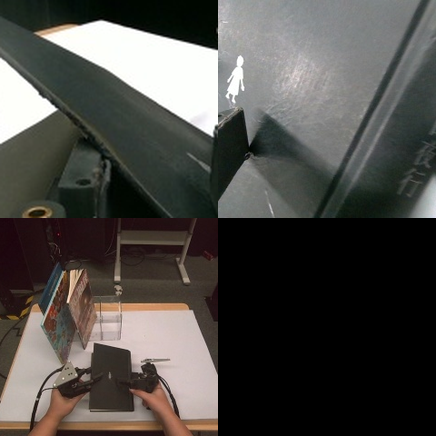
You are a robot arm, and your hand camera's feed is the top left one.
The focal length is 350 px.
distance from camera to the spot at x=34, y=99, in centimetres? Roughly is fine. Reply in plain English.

Approximately 37 centimeters.

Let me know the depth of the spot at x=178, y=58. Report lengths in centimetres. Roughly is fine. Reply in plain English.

51 centimeters.

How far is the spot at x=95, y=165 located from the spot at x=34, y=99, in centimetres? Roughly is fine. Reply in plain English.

They're about 29 centimeters apart.

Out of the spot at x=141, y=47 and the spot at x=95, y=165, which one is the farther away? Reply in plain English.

the spot at x=141, y=47

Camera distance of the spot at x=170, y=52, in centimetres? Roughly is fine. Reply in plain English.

53 centimeters.

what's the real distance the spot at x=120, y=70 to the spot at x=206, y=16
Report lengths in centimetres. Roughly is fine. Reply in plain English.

It comes to 98 centimeters.

